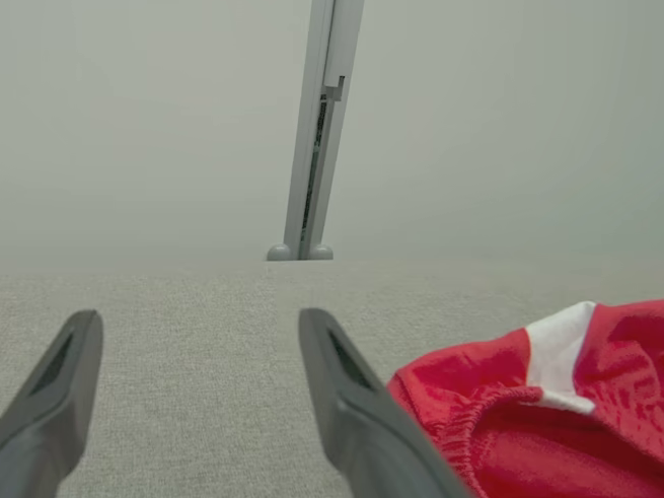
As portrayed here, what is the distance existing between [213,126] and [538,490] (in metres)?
0.59

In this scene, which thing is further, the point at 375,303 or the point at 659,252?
the point at 659,252

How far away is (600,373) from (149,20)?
0.61 metres

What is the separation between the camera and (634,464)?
242 mm

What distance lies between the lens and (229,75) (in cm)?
67.3

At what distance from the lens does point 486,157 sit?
2.820 ft

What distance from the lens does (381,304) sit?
0.41 m

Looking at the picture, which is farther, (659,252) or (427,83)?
(659,252)

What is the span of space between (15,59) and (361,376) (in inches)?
26.85

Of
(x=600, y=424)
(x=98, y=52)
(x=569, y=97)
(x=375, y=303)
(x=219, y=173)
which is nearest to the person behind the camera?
(x=600, y=424)

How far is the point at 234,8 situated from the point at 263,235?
1.088 feet

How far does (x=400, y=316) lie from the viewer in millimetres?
393

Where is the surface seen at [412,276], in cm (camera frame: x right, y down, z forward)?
(6.6, 2.4, 47.3)

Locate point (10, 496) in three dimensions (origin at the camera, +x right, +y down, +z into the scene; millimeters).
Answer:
(-40, 32, 56)

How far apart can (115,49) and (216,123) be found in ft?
0.55

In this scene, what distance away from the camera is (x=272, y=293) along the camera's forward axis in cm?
40.6

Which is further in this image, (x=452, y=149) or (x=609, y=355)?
(x=452, y=149)

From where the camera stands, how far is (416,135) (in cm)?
80.2

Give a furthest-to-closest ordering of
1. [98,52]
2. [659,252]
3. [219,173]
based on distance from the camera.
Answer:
[659,252] → [219,173] → [98,52]

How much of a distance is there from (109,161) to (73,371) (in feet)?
2.17

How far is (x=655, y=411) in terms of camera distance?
248 mm

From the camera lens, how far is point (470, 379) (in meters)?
0.25

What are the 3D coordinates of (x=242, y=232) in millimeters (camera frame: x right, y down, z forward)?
(-141, -26, 784)
